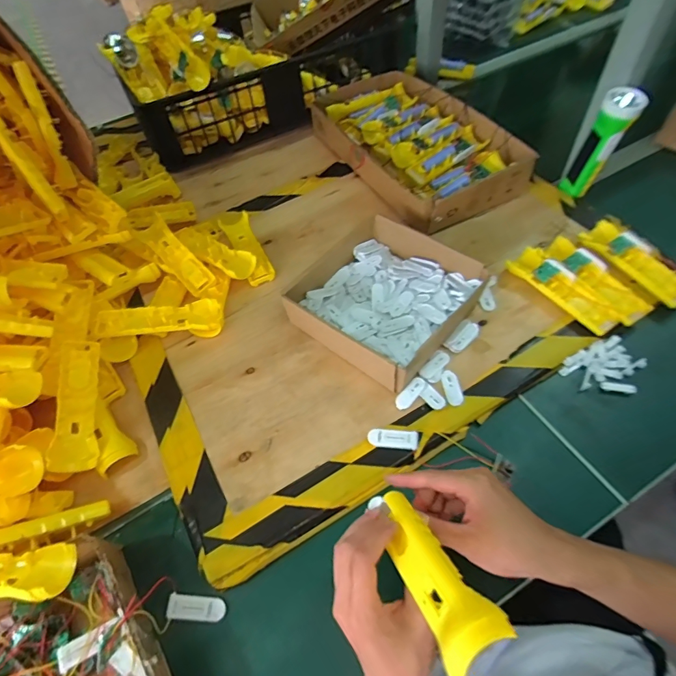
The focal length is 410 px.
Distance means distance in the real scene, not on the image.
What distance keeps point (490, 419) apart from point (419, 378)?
100mm

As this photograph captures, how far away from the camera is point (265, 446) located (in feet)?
1.636

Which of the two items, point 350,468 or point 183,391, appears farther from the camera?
point 183,391

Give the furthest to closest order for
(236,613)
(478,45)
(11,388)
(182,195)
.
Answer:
(478,45) > (182,195) > (11,388) > (236,613)

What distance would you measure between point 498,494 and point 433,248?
353 mm

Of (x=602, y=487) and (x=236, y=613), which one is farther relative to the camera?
(x=602, y=487)

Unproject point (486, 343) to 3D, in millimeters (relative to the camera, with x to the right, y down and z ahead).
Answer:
(202, 8, 560)

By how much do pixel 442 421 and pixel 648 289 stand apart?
37.4 cm

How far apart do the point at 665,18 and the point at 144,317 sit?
763 millimetres

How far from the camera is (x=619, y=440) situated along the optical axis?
0.494 m

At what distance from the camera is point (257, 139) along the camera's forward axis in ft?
2.962

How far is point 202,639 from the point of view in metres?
0.401

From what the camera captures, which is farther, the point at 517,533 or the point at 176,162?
the point at 176,162

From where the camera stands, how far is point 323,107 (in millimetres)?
824

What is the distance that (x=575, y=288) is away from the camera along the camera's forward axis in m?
0.578

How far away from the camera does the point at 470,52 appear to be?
1134 millimetres

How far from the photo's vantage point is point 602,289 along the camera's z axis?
58.3 cm

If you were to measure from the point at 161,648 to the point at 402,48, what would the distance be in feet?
4.024

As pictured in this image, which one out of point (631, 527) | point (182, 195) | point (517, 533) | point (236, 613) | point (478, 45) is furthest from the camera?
point (631, 527)

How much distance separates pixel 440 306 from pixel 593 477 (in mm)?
271

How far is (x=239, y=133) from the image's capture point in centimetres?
87.8

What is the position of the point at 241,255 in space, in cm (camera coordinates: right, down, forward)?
(-14.8, -12.6, 63.1)

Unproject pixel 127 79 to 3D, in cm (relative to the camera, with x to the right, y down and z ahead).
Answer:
(-40.4, -49.6, 79.1)
